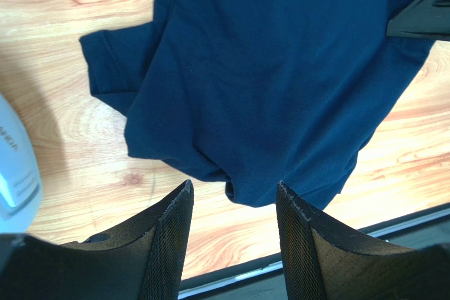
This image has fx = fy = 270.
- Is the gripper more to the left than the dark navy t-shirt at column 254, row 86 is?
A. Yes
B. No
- A
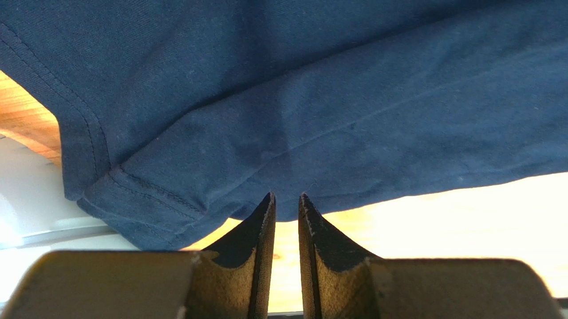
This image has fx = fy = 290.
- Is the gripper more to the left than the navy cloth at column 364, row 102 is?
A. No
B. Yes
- B
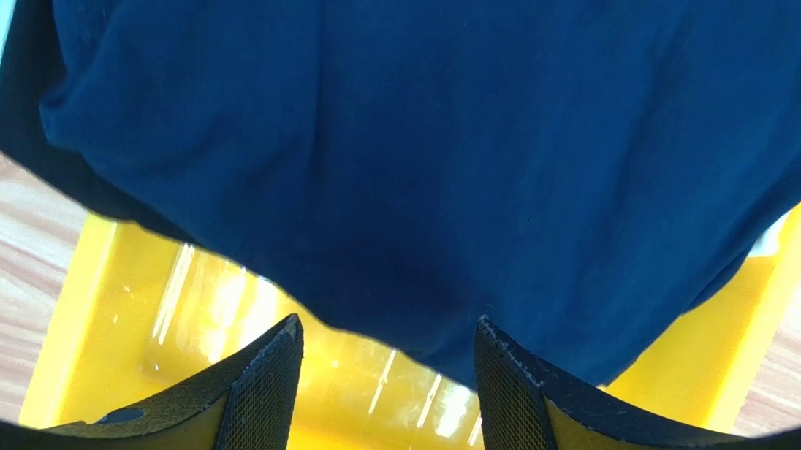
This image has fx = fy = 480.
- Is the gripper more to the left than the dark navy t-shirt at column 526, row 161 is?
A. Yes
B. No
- A
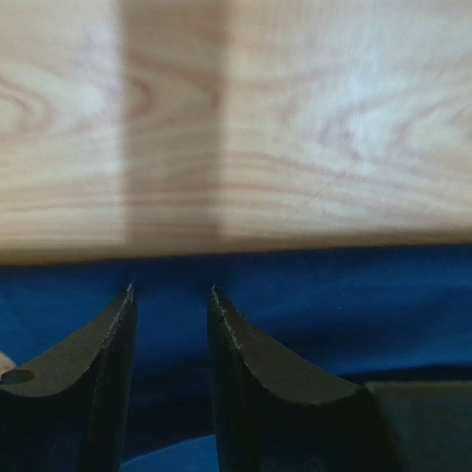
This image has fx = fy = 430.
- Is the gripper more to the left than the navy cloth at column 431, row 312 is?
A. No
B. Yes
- B
